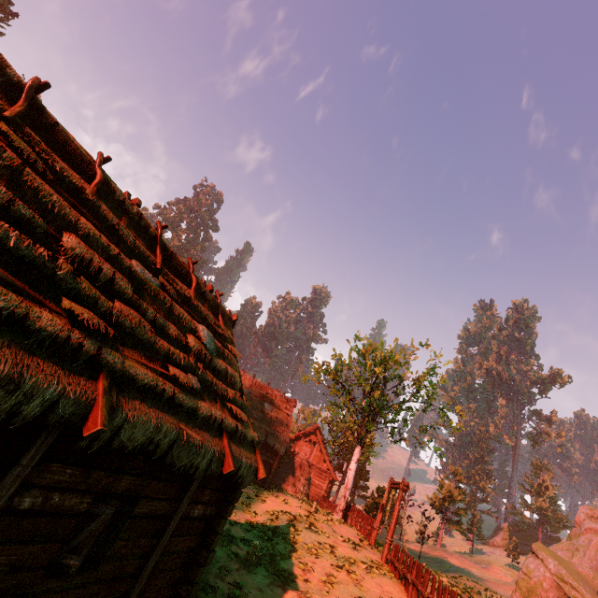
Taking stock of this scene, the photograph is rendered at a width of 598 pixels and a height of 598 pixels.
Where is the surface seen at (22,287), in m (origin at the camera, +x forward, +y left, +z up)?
(4.09, 3.78, 0.16)

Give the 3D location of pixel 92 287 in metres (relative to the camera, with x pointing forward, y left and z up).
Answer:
(5.30, 3.67, 0.21)

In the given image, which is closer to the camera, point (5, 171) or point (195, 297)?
point (5, 171)

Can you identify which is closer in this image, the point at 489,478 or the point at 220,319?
the point at 220,319

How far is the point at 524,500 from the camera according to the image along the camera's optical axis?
56562 mm

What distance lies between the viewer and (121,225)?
7.32 meters

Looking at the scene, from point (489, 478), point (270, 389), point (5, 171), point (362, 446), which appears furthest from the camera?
point (489, 478)

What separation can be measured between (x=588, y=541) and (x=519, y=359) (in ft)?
172

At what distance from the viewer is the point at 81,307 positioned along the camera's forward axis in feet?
15.7

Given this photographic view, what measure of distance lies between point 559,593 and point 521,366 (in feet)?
209

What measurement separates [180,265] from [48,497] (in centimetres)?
667

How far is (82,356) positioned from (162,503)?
410 cm

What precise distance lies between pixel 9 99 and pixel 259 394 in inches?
1067

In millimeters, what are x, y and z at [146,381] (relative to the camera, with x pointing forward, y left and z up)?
(5637, 2880, -1559)

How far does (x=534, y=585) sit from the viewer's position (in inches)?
1032

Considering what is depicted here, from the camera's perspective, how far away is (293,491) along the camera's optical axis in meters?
25.2

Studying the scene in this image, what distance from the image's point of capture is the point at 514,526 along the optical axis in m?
59.4

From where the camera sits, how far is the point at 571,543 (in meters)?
34.5

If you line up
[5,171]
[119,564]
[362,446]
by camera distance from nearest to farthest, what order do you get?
[5,171] → [119,564] → [362,446]

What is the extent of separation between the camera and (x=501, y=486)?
259 feet

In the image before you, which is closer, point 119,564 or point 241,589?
point 119,564

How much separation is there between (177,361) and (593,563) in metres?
49.8

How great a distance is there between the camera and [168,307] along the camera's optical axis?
25.8 feet
